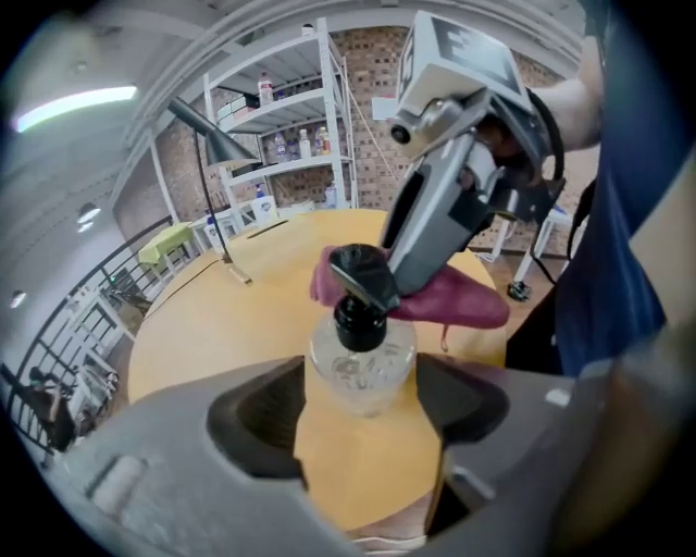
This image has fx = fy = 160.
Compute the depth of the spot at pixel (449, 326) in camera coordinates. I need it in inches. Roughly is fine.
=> about 8 in
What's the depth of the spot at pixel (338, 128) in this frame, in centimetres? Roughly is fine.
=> about 111 cm
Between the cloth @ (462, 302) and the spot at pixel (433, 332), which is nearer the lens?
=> the cloth @ (462, 302)
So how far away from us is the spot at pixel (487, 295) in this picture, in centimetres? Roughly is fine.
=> about 12 cm
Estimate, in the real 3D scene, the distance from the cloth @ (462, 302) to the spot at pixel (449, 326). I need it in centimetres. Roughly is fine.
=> about 13 cm
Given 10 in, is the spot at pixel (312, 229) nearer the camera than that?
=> no
